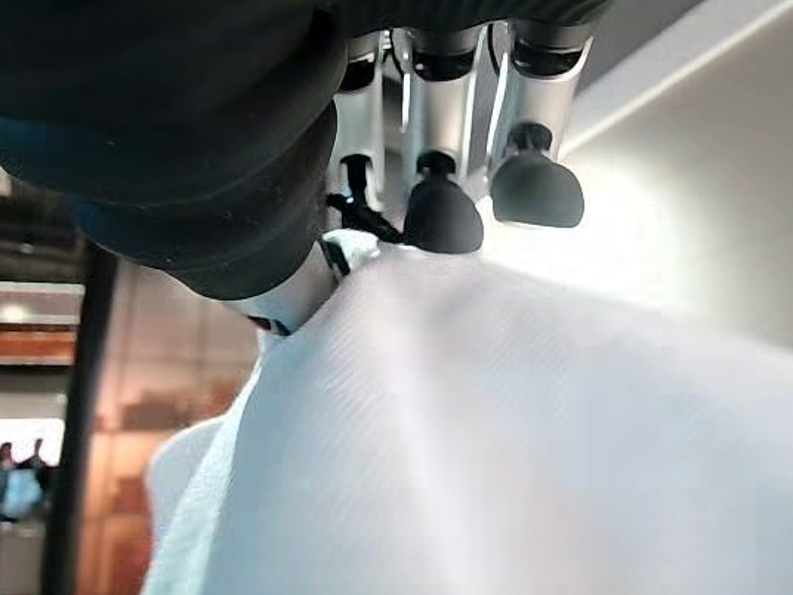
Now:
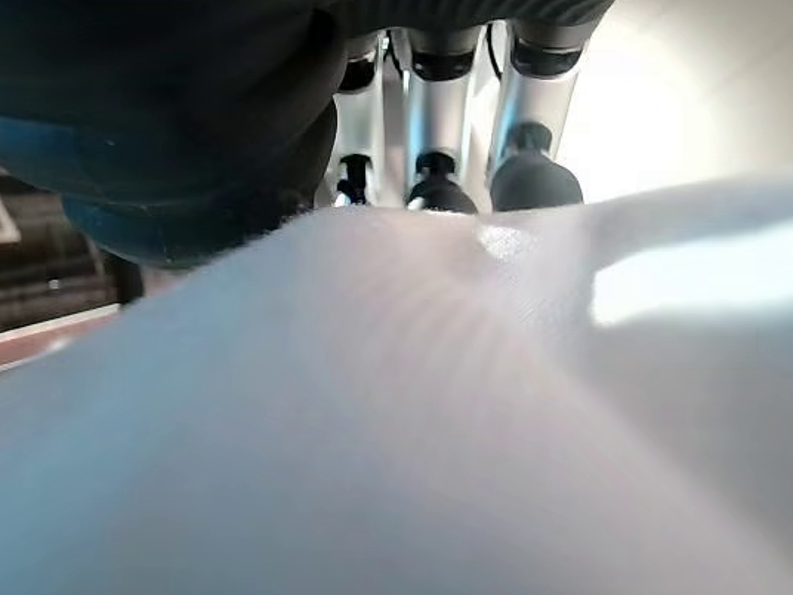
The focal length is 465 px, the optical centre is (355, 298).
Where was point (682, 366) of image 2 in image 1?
out of view
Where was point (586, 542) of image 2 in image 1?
out of view
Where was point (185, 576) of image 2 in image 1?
out of view
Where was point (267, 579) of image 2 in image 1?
out of view
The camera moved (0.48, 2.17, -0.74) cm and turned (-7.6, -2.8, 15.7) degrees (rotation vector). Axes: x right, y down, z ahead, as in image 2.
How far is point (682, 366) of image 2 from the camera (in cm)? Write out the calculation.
In image 1: out of view, so can't triangulate
Depth ≈ 5.6 cm
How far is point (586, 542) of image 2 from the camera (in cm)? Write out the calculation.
In image 1: out of view, so can't triangulate
Depth ≈ 4.7 cm
